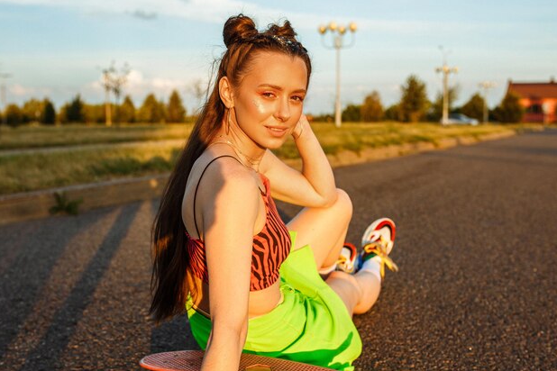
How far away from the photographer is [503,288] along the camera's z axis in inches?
142

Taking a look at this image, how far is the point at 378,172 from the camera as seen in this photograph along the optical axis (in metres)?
10.4

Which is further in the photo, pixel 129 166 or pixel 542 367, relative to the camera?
pixel 129 166

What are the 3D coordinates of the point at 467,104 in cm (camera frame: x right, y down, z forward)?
(2349, -1004, 7663)

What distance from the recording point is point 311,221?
2.82 m

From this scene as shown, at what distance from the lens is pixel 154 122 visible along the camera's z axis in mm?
55598

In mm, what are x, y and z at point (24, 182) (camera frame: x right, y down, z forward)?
(-2652, -33, 6438)

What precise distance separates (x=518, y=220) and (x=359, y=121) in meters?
45.8

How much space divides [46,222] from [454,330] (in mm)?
4060

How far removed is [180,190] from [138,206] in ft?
15.7

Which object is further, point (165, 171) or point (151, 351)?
point (165, 171)

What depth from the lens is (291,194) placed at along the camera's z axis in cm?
279

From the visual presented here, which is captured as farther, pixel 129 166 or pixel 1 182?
pixel 129 166

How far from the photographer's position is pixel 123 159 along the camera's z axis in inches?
332

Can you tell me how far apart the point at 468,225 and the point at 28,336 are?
13.3 ft

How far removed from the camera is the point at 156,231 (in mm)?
2066

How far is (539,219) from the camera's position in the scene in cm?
607

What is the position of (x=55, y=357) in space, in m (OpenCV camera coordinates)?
(-0.95, 0.73, 2.61)

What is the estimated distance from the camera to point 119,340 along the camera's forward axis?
281cm

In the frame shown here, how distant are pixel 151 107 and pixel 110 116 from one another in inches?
234

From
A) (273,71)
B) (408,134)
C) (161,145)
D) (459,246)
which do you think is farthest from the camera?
(408,134)

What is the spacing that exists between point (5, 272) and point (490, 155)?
13687mm

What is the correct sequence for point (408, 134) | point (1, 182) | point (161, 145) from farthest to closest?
point (408, 134) > point (161, 145) > point (1, 182)
